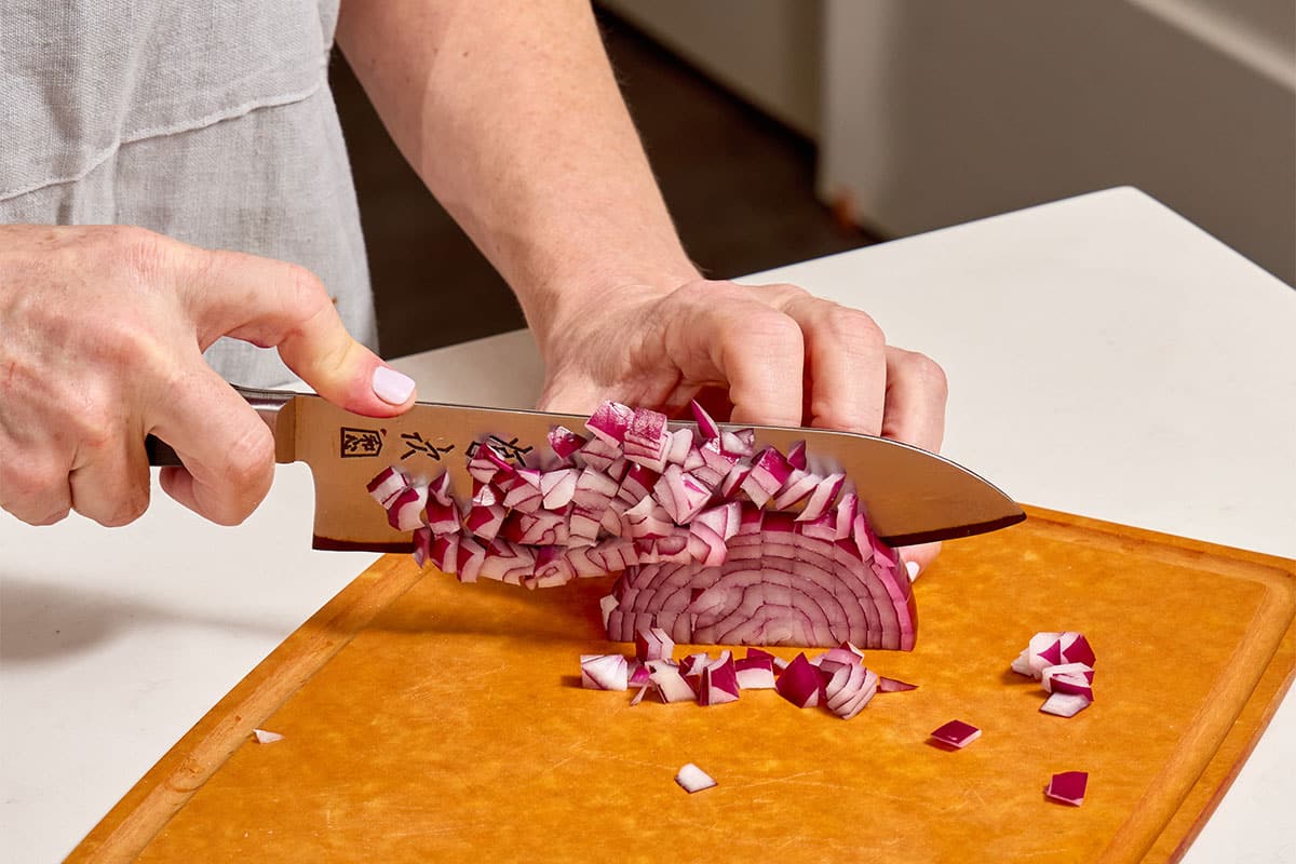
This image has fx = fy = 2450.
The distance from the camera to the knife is 599 mm.
